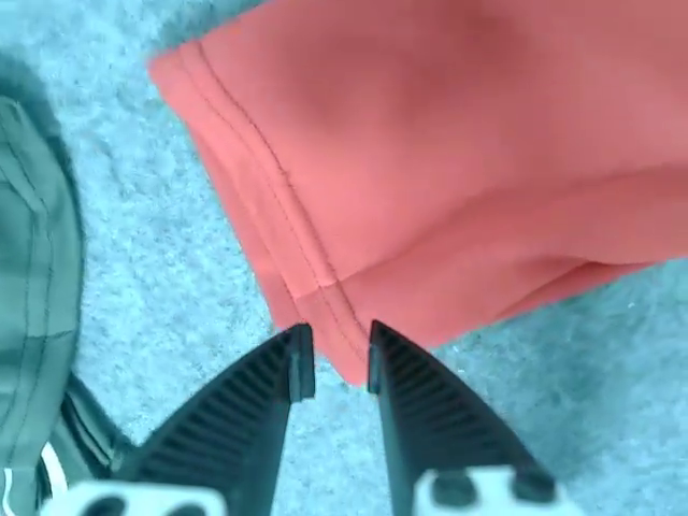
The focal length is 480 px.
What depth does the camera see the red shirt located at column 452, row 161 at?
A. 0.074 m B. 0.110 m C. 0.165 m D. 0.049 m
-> C
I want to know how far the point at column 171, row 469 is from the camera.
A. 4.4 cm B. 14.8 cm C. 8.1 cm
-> C
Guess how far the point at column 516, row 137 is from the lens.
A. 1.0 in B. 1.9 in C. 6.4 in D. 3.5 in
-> C
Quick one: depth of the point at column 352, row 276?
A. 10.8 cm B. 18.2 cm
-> B
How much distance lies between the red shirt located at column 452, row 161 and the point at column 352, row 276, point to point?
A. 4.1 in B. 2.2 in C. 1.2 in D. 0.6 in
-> B
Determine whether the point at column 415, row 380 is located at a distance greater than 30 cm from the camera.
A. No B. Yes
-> A
